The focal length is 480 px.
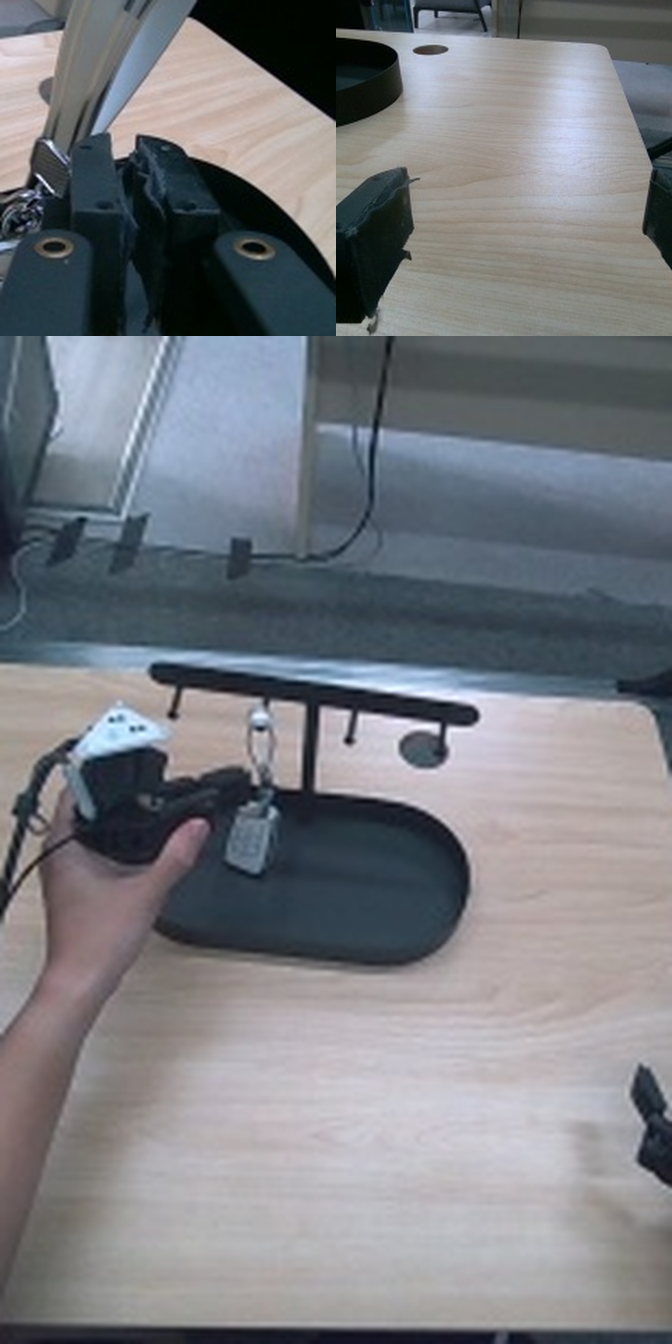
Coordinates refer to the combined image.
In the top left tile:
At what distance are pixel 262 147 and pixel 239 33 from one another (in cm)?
104.5

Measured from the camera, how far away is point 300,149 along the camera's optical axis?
44.4 centimetres

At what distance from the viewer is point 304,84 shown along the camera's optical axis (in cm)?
131.8

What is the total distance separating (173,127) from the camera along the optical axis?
38.9cm

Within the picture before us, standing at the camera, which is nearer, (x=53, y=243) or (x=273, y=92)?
(x=53, y=243)

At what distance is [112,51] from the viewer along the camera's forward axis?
0.110 m

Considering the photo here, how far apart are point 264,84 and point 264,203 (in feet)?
0.777

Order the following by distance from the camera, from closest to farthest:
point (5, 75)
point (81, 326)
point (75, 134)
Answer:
point (81, 326), point (75, 134), point (5, 75)

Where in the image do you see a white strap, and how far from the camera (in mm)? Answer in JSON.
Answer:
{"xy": [127, 27], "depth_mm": 107}

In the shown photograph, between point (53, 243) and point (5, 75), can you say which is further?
point (5, 75)

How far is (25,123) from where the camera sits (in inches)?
12.56

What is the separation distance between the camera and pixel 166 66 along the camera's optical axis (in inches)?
18.17

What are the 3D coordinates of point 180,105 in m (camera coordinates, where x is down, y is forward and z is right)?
(-0.053, 0.417, 0.009)

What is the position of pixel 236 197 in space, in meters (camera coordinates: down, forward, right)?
(0.019, 0.319, 0.043)

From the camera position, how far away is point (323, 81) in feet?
4.221

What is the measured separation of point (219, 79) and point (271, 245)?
1.369ft

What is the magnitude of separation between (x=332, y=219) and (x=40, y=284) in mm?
351

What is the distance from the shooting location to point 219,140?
0.401 metres
